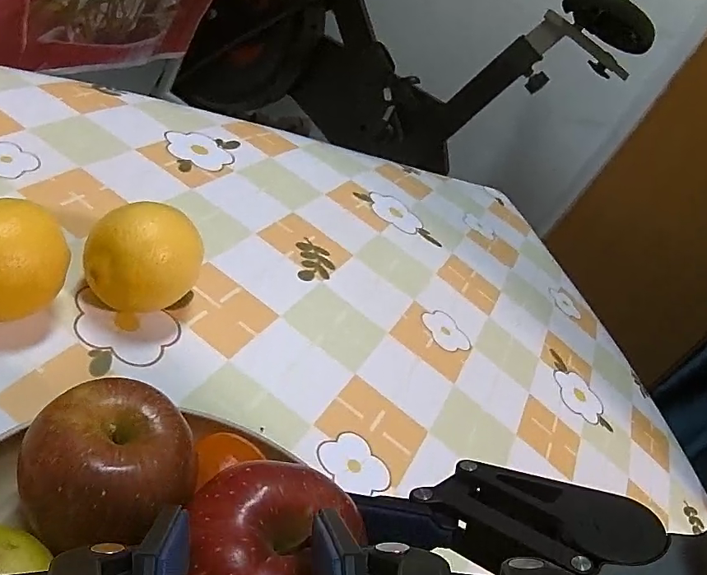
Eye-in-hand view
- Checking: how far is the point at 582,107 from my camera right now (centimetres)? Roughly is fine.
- It's 139 centimetres away.
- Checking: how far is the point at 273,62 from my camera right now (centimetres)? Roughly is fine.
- It's 137 centimetres away.
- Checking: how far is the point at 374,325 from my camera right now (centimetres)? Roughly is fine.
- It's 40 centimetres away.
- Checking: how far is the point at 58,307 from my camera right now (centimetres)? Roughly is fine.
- It's 28 centimetres away.
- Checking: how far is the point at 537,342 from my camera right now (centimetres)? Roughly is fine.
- It's 51 centimetres away.
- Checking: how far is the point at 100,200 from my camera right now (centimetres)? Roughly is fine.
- It's 35 centimetres away.
